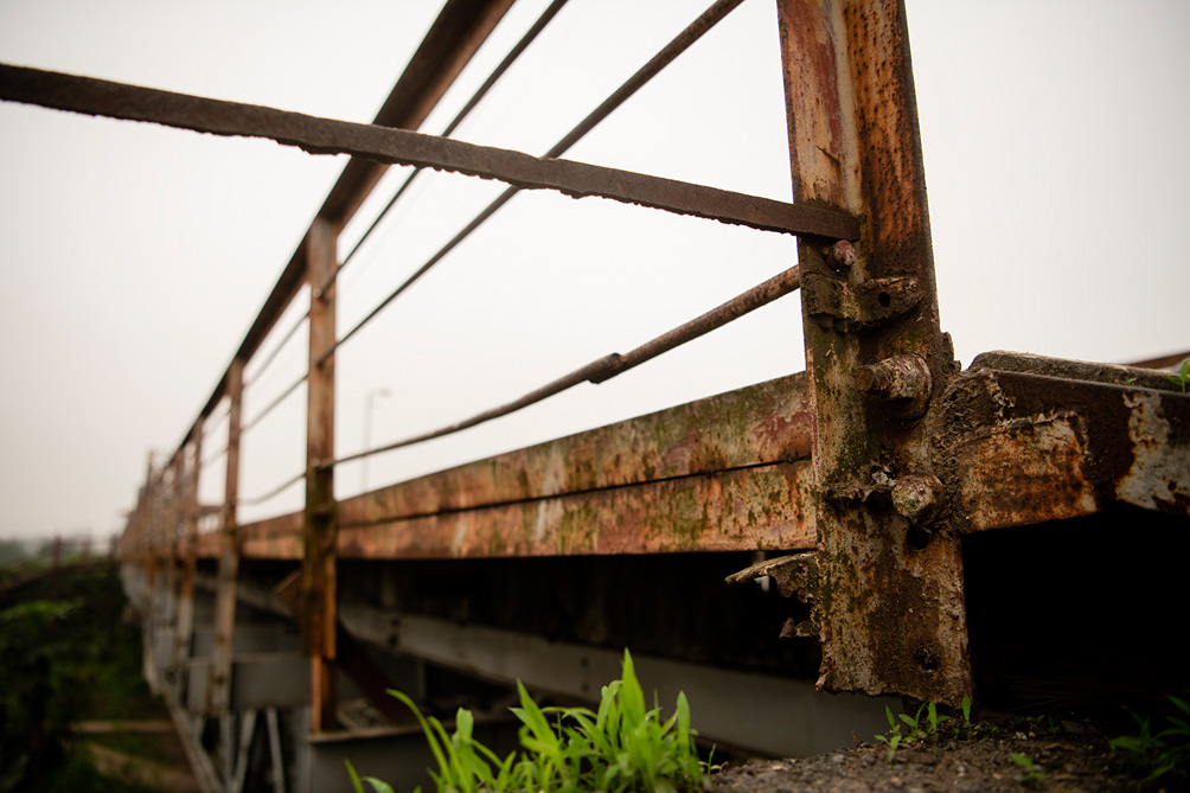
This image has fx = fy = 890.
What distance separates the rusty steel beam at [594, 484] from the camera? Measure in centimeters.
around 275.4 cm
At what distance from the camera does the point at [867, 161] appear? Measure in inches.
around 80.9 in
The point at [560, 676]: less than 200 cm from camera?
no
